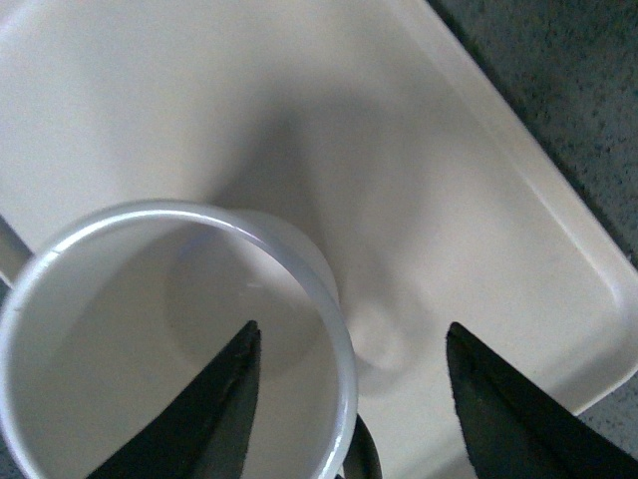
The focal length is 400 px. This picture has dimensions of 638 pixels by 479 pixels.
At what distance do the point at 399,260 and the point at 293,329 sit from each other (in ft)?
0.189

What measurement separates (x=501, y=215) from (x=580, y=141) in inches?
1.82

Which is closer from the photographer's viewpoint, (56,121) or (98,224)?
(98,224)

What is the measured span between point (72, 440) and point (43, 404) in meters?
0.014

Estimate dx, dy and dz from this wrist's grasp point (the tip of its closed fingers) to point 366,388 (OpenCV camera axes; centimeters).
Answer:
(1.4, 4.4, 8.2)

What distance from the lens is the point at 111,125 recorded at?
18.0 cm

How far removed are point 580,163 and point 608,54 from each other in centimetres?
4.8

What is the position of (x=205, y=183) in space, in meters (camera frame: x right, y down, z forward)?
(-0.051, -0.028, 0.180)

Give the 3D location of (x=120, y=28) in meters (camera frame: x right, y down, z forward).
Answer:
(-0.090, -0.097, 0.177)

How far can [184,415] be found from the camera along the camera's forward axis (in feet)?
0.220

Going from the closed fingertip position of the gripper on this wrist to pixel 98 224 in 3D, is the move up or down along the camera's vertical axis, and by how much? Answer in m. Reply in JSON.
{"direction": "up", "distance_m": 0.028}

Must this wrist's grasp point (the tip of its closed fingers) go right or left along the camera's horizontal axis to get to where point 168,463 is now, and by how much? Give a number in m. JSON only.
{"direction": "left", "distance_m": 0.030}

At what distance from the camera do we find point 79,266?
0.360 ft

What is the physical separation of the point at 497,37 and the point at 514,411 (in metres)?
0.162

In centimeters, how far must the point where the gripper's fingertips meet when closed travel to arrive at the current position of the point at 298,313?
8.4

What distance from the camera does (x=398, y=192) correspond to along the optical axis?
0.581 feet

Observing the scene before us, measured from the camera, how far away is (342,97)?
176 millimetres

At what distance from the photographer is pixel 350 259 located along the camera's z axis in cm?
17.9

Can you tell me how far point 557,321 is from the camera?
178 mm

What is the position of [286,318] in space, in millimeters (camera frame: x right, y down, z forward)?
(-15, 34, 182)

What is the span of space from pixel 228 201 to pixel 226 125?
0.111 ft

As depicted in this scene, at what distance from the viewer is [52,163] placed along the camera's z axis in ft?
0.596

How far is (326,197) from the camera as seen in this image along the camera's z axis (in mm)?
178

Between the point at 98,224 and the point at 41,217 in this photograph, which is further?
the point at 41,217
